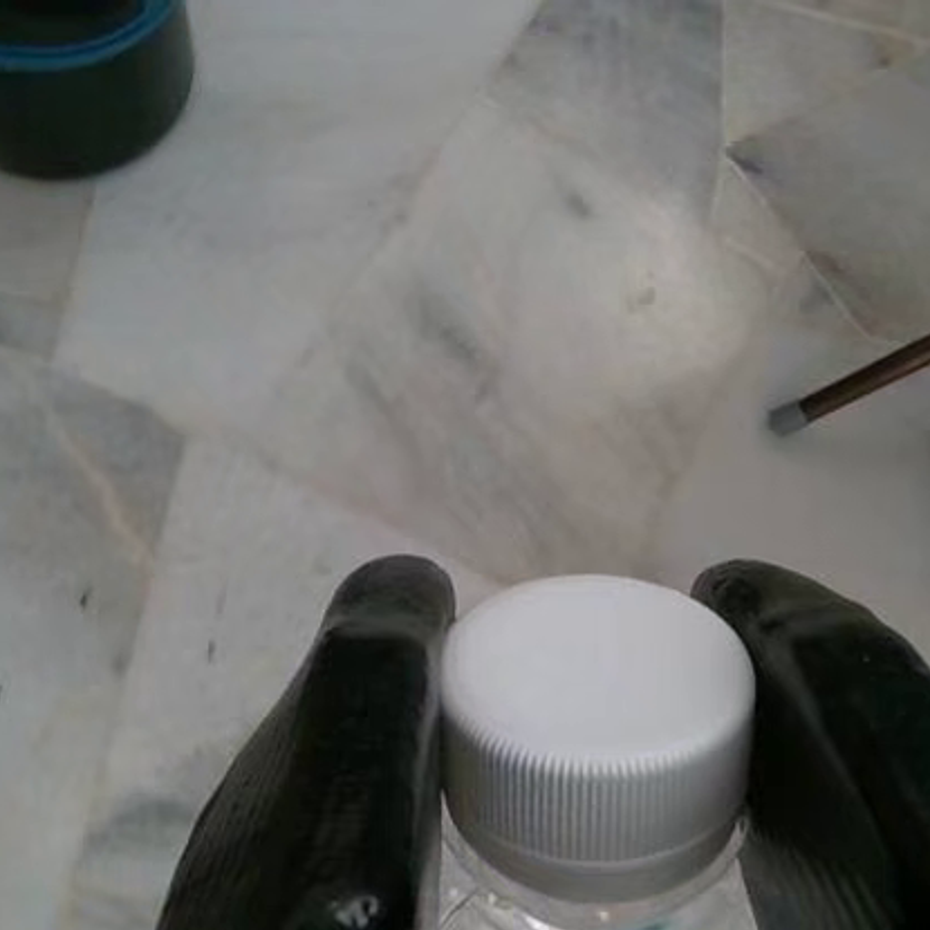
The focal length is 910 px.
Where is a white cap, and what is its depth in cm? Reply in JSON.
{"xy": [599, 693], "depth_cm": 7.7}
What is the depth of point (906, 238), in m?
0.851
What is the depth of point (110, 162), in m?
0.808
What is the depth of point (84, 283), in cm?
78.8
